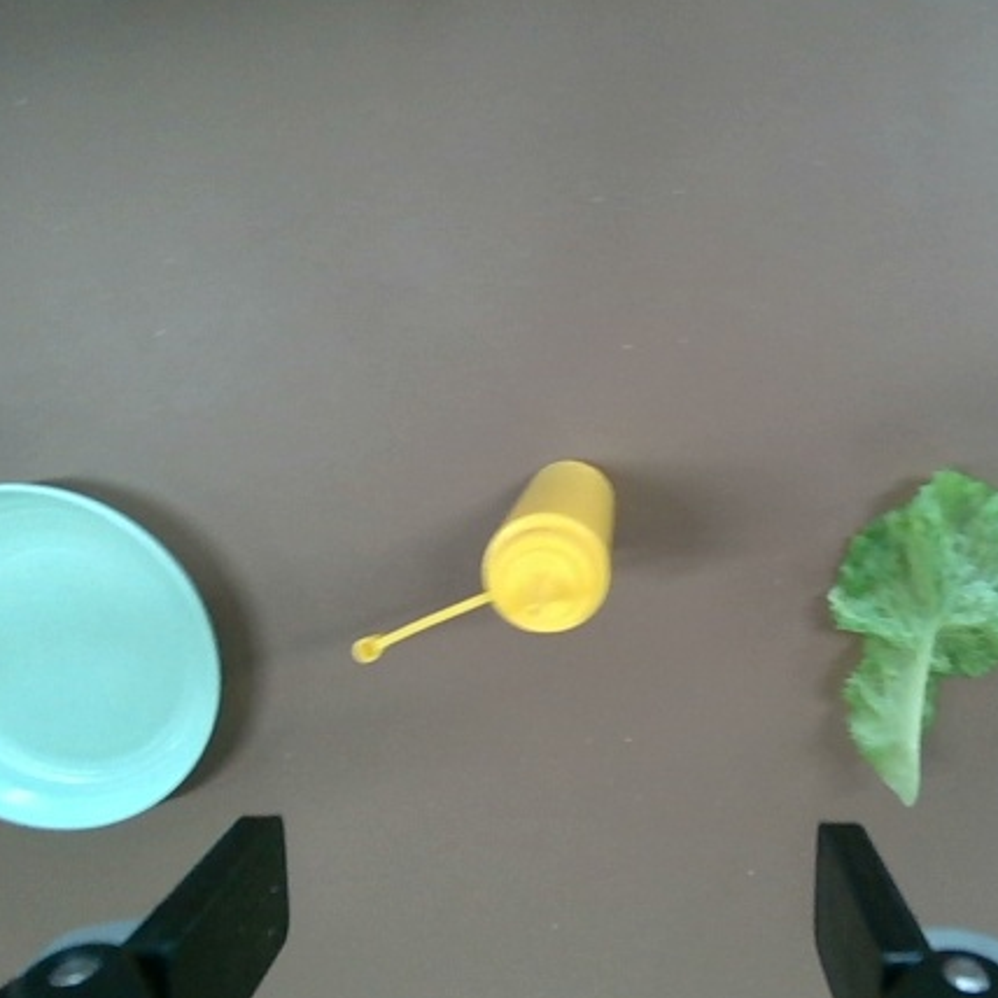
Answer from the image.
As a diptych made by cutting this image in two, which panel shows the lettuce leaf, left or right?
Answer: right
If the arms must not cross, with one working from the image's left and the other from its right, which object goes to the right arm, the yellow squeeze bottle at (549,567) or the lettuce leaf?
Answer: the lettuce leaf
